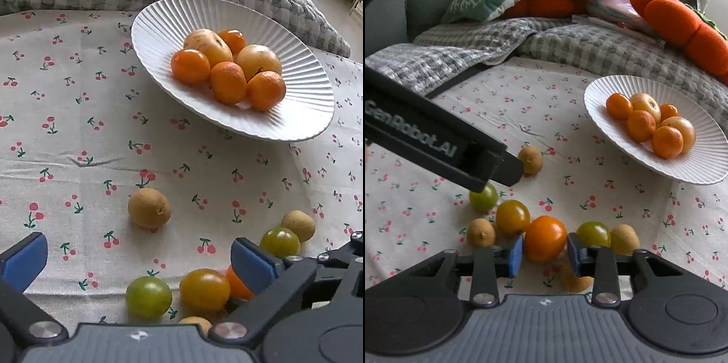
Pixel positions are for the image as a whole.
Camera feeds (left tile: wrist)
will need to grip the lone longan @ <149, 209>, how wide is it
In centimetres, please. A rough figure will do. Tell me briefly.

Width-wise, the lone longan @ <149, 209> comes in at 3 centimeters.

